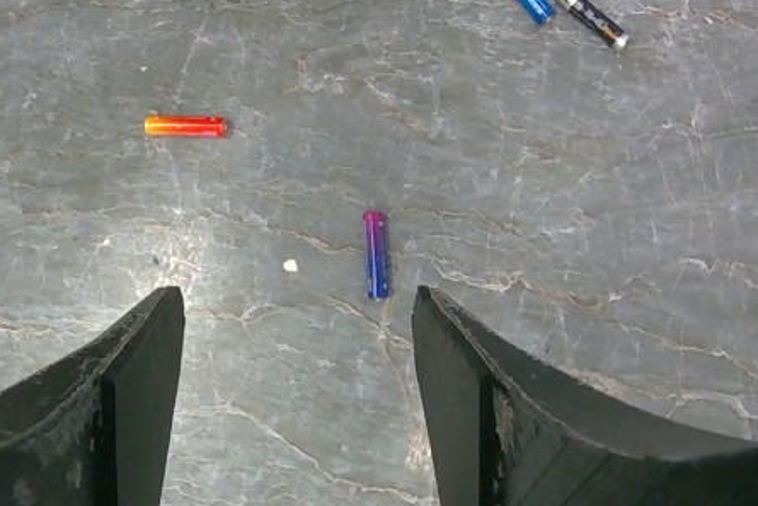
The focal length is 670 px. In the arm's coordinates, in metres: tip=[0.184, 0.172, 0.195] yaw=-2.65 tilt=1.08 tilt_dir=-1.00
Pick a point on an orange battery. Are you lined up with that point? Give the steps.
Orange battery: pixel (159, 126)
Spot straight below the gripper: (347, 332)
Gap right in the picture ≈ -0.095 m
Gap up in the picture ≈ 0.106 m
Picture right, in the arm's axes = (cos(yaw), sin(yaw)) = (cos(-2.65), sin(-2.65)) = (-0.882, -0.472)
Picture up, in the arm's axes = (-sin(yaw), cos(yaw)) = (0.472, -0.882)
Move = gap right × picture right + gap up × picture up = -0.095 × (-0.882, -0.472) + 0.106 × (0.472, -0.882) = (0.134, -0.049) m
Goal = tip + move = (0.184, 0.172) + (0.134, -0.049) = (0.318, 0.123) m
Distance to move = √(0.134² + (-0.049)²) = 0.143 m
Lined up (within 0.02 m)? 0.143 ≥ 0.02, so no
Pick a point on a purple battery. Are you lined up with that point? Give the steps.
Purple battery: pixel (373, 220)
Spot straight below the gripper: (347, 332)
Gap right in the picture ≈ 0.014 m
Gap up in the picture ≈ 0.054 m
Picture right, in the arm's axes = (cos(yaw), sin(yaw)) = (cos(-2.65), sin(-2.65)) = (-0.882, -0.472)
Picture up, in the arm's axes = (-sin(yaw), cos(yaw)) = (0.472, -0.882)
Move = gap right × picture right + gap up × picture up = 0.014 × (-0.882, -0.472) + 0.054 × (0.472, -0.882) = (0.013, -0.054) m
Goal = tip + move = (0.184, 0.172) + (0.013, -0.054) = (0.197, 0.118) m
Distance to move = √(0.013² + (-0.054)²) = 0.056 m
Lined up (within 0.02 m)? 0.056 ≥ 0.02, so no
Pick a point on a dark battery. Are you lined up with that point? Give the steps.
Dark battery: pixel (578, 7)
Spot straight below the gripper: (347, 332)
Gap right in the picture ≈ 0.121 m
Gap up in the picture ≈ 0.161 m
Picture right, in the arm's axes = (cos(yaw), sin(yaw)) = (cos(-2.65), sin(-2.65)) = (-0.882, -0.472)
Picture up, in the arm's axes = (-sin(yaw), cos(yaw)) = (0.472, -0.882)
Move = gap right × picture right + gap up × picture up = 0.121 × (-0.882, -0.472) + 0.161 × (0.472, -0.882) = (-0.031, -0.199) m
Goal = tip + move = (0.184, 0.172) + (-0.031, -0.199) = (0.153, -0.027) m
Distance to move = √((-0.031)² + (-0.199)²) = 0.201 m
Lined up (within 0.02 m)? 0.201 ≥ 0.02, so no
